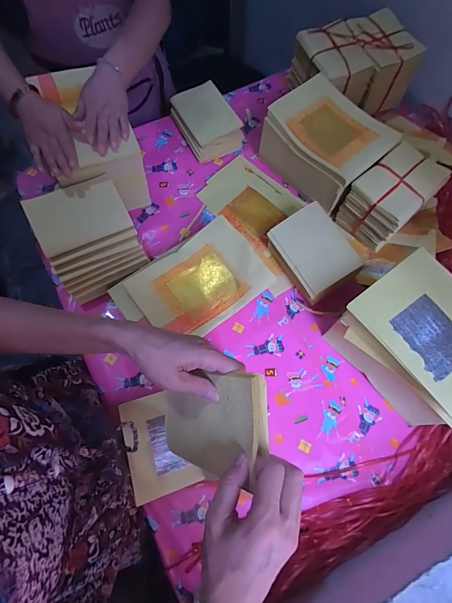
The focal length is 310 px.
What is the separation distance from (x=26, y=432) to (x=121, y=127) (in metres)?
0.53

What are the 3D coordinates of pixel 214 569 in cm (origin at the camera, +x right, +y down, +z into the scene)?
(-0.9, 21.5, 24.8)

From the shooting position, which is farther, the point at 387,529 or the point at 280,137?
the point at 280,137

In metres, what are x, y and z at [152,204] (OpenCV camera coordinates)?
(-0.170, -0.226, 0.720)

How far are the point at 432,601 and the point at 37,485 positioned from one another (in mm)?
494

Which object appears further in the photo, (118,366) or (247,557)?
(118,366)

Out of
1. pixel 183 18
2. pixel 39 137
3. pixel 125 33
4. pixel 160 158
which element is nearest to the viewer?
pixel 39 137

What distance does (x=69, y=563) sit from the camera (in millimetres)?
275

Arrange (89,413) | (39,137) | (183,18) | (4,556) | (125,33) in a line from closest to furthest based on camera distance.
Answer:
(4,556) < (89,413) < (39,137) < (125,33) < (183,18)

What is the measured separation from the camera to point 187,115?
0.75 m

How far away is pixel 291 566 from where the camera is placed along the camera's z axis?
487 millimetres

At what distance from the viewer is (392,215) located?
585mm

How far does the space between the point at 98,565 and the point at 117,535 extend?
0.03 meters

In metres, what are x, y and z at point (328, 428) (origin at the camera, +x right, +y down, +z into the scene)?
(0.191, 0.237, 0.576)

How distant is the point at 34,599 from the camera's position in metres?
0.22

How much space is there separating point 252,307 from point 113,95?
479 mm

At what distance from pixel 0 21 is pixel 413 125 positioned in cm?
104.5

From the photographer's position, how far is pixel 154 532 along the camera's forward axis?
513 millimetres

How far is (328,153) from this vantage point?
0.62 metres

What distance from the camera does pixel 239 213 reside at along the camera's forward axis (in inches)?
28.14

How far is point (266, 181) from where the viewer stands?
73.3cm

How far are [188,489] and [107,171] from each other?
58.9 centimetres

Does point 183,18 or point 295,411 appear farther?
point 183,18
